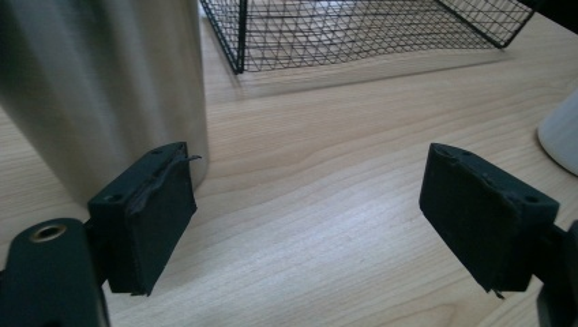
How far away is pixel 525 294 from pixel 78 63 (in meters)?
0.26

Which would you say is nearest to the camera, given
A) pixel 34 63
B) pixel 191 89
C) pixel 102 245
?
pixel 102 245

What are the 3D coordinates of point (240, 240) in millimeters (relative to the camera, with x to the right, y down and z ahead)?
(-28, 46, 173)

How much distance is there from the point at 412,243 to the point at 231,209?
11.8cm

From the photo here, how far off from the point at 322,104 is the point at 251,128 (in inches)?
2.81

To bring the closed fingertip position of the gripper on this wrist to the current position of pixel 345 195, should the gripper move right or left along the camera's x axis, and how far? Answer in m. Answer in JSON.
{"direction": "right", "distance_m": 0.029}

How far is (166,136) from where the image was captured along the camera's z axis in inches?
5.53

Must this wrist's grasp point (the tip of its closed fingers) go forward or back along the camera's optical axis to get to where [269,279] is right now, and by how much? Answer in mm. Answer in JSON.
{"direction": "forward", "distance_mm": 50}

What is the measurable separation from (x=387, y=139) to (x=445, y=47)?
8.25 inches

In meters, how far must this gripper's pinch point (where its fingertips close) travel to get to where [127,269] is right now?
0.07

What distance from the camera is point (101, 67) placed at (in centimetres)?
10.3

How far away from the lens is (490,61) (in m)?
0.36

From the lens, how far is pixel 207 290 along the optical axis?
0.504 ft

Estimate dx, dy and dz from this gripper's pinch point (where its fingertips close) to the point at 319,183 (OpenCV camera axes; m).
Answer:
(0.012, 0.008, 0.095)

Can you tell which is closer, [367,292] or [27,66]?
[27,66]

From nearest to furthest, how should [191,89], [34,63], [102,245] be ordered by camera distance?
1. [102,245]
2. [34,63]
3. [191,89]

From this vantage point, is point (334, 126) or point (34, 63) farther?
point (334, 126)

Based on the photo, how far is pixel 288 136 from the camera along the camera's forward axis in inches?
9.05

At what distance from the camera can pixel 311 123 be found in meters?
0.24

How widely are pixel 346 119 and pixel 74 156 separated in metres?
0.19

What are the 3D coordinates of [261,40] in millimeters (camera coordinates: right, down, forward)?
(-28, -129, 309)

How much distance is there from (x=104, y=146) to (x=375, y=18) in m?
0.37

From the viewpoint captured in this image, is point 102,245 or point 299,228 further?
point 299,228

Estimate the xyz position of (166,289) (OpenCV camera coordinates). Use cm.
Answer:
(-6.2, 6.5, 15.1)

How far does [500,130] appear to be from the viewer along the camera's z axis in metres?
0.28

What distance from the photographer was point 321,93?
270 millimetres

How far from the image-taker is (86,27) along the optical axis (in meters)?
0.09
